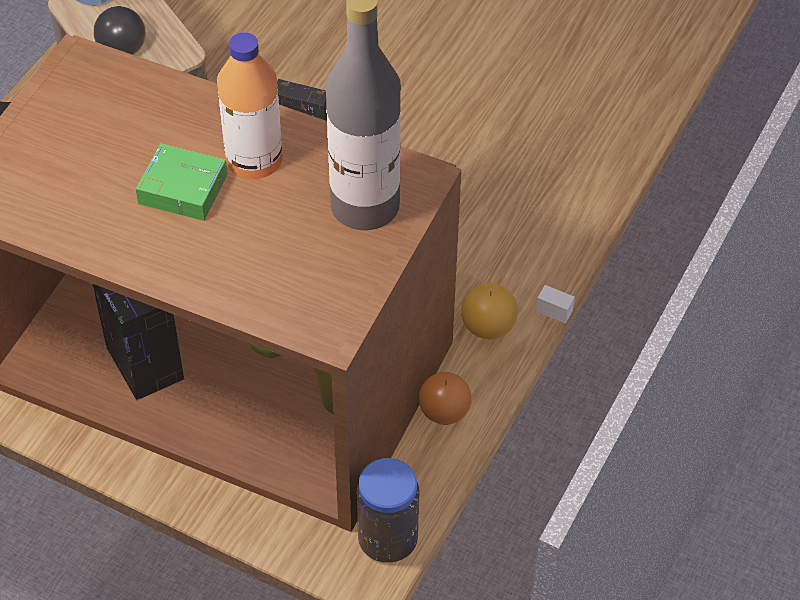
Is the bottle at pixel (363, 126) nearer than 120 centimetres to the camera or not? No.
Distance from the block at pixel (555, 304) to the box at pixel (140, 342)? A rough figure will do. Write numbers in words. Fifty-three centimetres.
Relative to the camera, is point (203, 558) farther off than the block at pixel (555, 304)? Yes.
Please report the distance between the lens and the box at pixel (140, 342). A rough figure will do. Write numbers in words. Two hundred six centimetres.
What's the camera depth reading for point (421, 369)? A rough figure will do. Write numbers in words. Two hundred ten centimetres.
Work out whether point (749, 456) or point (346, 128) is the more distant one. Point (749, 456).
So how much further back is point (195, 23) than point (297, 493), then? A rough figure will do. Write numbers in words. Fifty centimetres.
